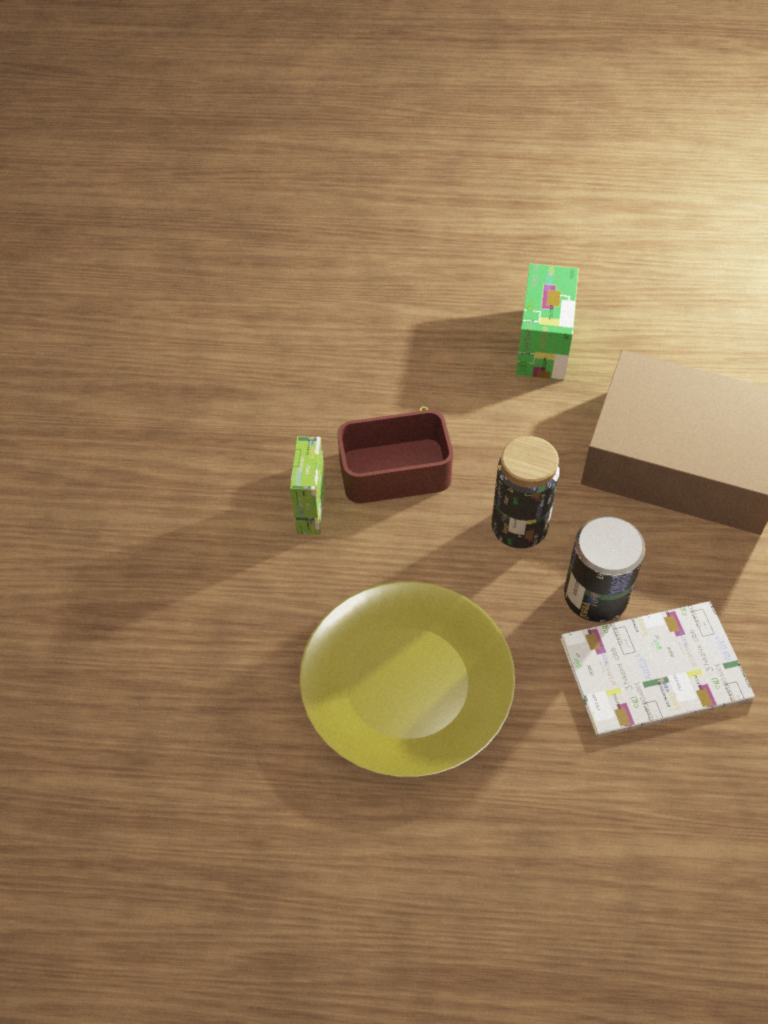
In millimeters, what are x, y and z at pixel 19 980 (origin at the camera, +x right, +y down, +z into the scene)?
(-341, 439, 1033)

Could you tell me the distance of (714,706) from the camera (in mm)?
1170

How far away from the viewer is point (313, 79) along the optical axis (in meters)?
1.83

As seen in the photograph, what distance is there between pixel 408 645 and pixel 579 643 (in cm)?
18.8

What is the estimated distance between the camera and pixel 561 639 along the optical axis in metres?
1.23

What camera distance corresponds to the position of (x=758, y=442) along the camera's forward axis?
1284 millimetres

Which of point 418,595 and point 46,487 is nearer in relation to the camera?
point 418,595

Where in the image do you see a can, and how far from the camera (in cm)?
(603, 568), 115.2 cm

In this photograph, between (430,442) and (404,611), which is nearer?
(404,611)

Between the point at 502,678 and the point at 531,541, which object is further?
the point at 531,541

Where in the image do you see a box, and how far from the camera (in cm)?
[308, 485], 123.8 cm

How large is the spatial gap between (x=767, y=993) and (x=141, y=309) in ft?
3.69

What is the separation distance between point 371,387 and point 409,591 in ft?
1.06

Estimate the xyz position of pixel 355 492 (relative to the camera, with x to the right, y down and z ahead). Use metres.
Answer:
(-0.034, -0.023, 1.320)

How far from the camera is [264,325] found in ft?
4.95

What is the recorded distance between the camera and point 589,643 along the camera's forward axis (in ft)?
3.98

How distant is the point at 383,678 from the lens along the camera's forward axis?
1200 millimetres

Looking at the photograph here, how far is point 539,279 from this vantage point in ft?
4.69

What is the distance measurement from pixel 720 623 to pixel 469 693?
29.3cm
